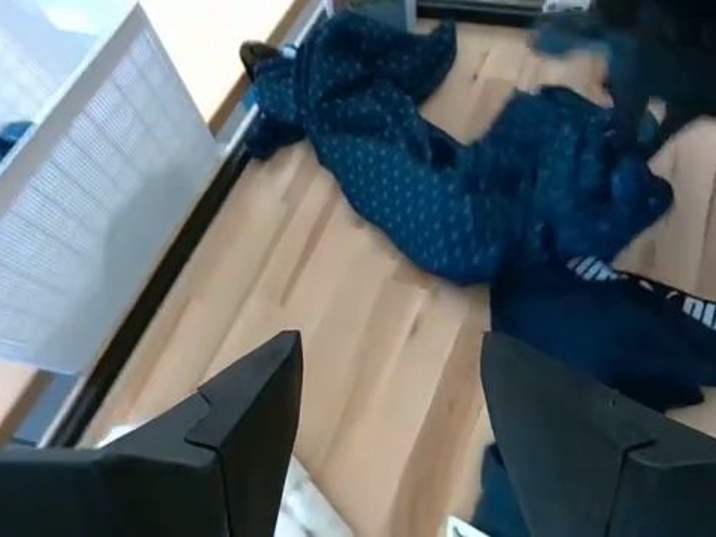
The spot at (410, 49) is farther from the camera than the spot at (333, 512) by 19.2 centimeters.
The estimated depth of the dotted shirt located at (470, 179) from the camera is 48.0 centimeters.
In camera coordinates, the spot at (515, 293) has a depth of 44.1 centimeters.
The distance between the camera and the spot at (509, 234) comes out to 44.6 centimeters.
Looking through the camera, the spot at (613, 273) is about 42.6 centimeters away.
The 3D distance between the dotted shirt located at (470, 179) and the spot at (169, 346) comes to 36.2 centimeters.
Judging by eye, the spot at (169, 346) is 51.9 centimeters from the camera.
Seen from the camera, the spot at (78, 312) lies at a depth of 49.1 centimeters.
